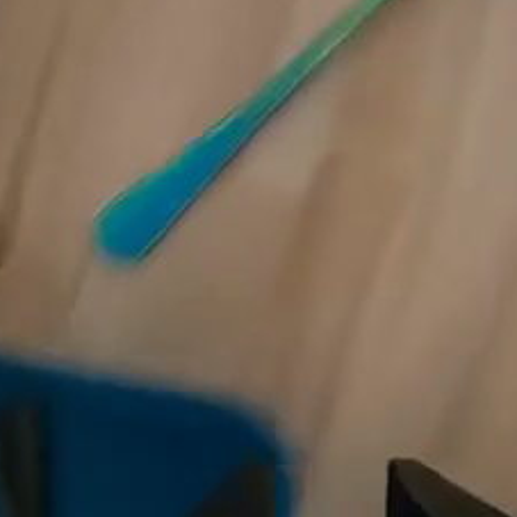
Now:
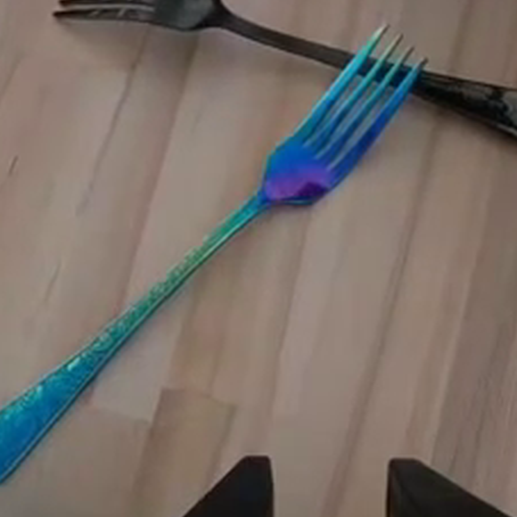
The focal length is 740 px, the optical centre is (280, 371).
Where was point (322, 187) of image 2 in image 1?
out of view
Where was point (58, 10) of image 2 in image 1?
out of view
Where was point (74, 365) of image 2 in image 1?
[218, 132]
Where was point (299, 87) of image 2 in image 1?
out of view
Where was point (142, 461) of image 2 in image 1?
[297, 236]
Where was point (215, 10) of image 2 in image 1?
out of view
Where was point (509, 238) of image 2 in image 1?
out of view
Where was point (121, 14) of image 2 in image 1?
out of view
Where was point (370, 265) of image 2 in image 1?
out of view
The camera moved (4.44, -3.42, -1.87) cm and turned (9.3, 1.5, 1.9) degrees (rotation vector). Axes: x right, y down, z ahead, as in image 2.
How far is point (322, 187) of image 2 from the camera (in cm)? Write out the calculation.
Match in image 1: out of view, so can't triangulate
Depth ≈ 25.7 cm
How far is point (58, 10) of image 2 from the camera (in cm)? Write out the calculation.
Match in image 1: out of view, so can't triangulate
Depth ≈ 28.3 cm
